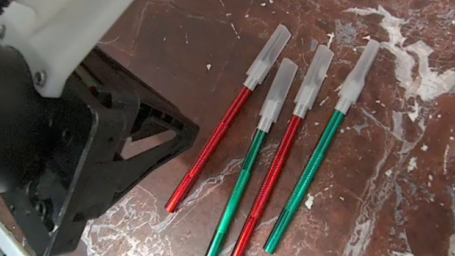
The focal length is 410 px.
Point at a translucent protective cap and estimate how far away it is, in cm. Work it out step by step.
Position in the image: (280, 38)
Endpoints: (247, 87), (286, 28)
Apparent size = √((286 - 247)² + (87 - 28)²) = 71 px
True size ≈ 4.7 cm
Distance from the camera = focal length · true size / apparent size = 410 · 4.7 / 71 = 27.1 cm
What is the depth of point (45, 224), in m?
0.17
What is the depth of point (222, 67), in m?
0.30
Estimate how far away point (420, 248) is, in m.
0.24
